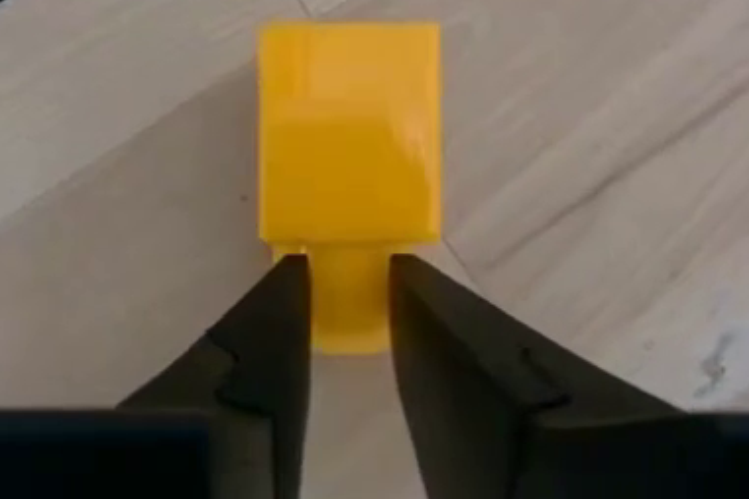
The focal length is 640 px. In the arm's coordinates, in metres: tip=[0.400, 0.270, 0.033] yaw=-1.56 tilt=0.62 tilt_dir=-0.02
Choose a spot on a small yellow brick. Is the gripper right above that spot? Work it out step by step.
Small yellow brick: at (346, 136)
Going straight down, the gripper lands at: (347, 279)
Gap right in the picture ≈ -0.002 m
Gap up in the picture ≈ 0.020 m
Picture right, in the arm's axes = (cos(yaw), sin(yaw)) = (cos(-1.56), sin(-1.56)) = (0.011, -1.000)
Picture up, in the arm's axes = (-sin(yaw), cos(yaw)) = (1.000, 0.011)
Move = gap right × picture right + gap up × picture up = -0.002 × (0.011, -1.000) + 0.020 × (1.000, 0.011) = (0.020, 0.002) m
Target = tip + move = (0.400, 0.270) + (0.020, 0.002) = (0.420, 0.272) m
Length of the move = √(0.020² + 0.002²) = 0.02010 m
Lined up (within 0.02 m)? 0.02010 ≥ 0.02, so no
